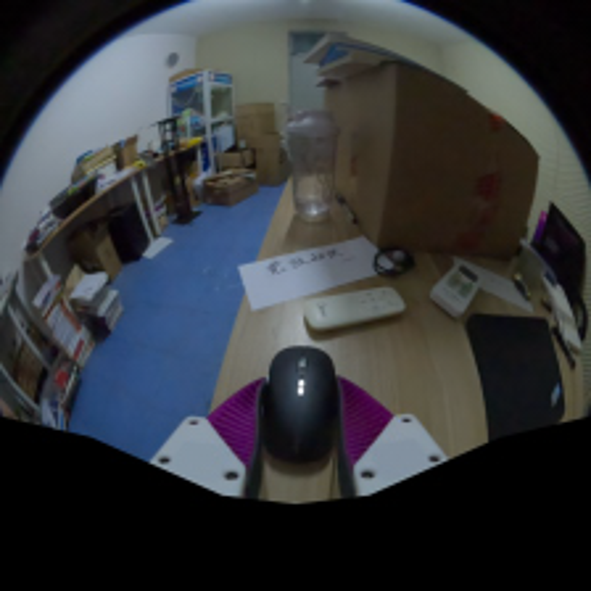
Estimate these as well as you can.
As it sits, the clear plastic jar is 0.200 m tall.
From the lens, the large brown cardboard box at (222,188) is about 2.168 m away.
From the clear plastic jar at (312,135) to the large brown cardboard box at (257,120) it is 2.773 m.
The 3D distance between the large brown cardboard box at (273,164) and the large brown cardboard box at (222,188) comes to 0.850 m.
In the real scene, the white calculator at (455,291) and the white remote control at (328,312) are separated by 0.184 m, point to point.
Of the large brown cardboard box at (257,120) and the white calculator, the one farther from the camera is the large brown cardboard box.
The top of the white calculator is 0.019 m above the table.
